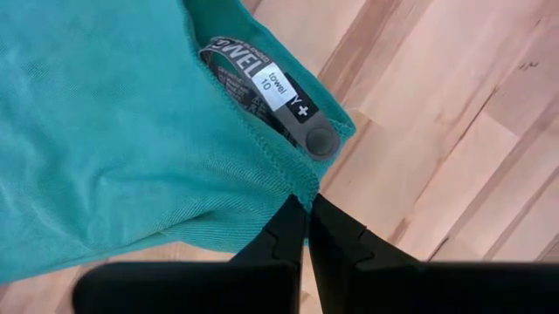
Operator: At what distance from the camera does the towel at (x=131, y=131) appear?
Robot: 22.4 centimetres.
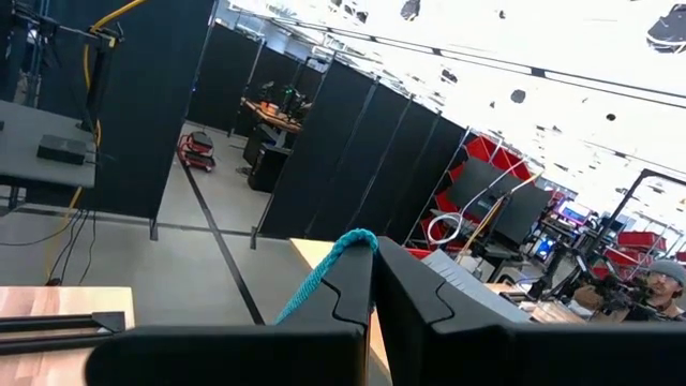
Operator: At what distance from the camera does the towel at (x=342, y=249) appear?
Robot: 9.3 centimetres.
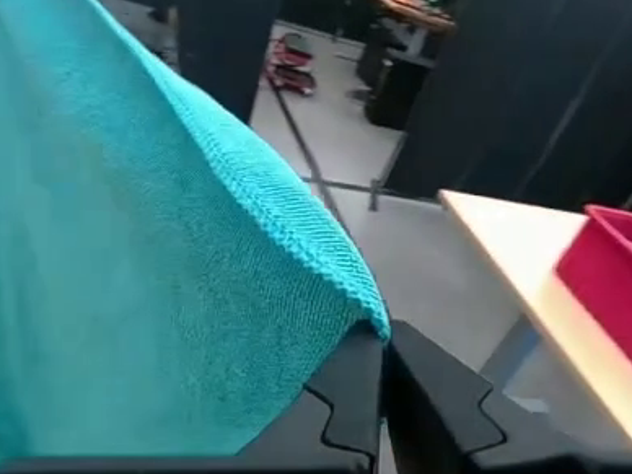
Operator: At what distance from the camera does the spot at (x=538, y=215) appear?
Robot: 180.1 centimetres.
